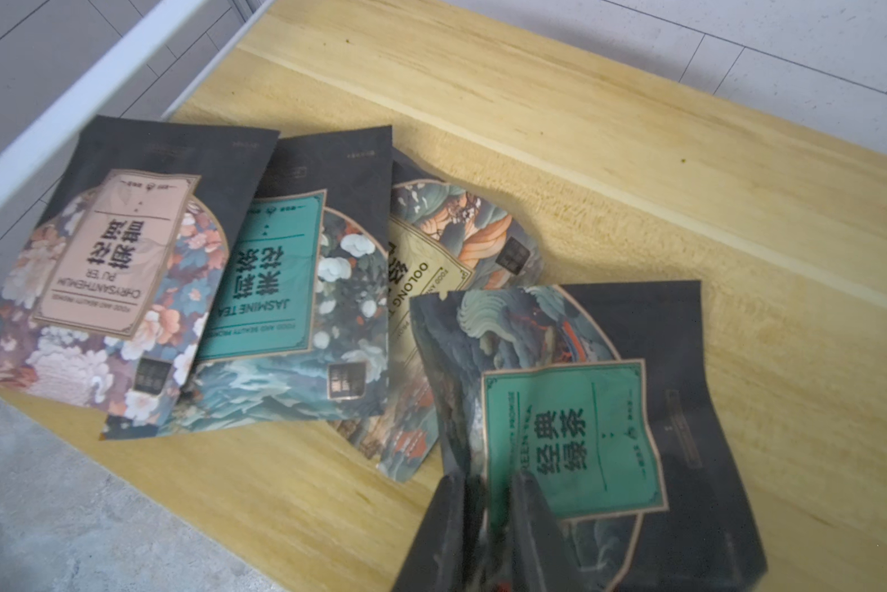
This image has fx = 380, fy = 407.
**Question:** is the gripper right of the green-label tea bag at [567, 372]
**Answer:** no

**Question:** Work out how far the green-label tea bag at [567, 372] is from the camera's viewpoint. Report lengths in inches. Say it as you would aloud.
**Answer:** four inches

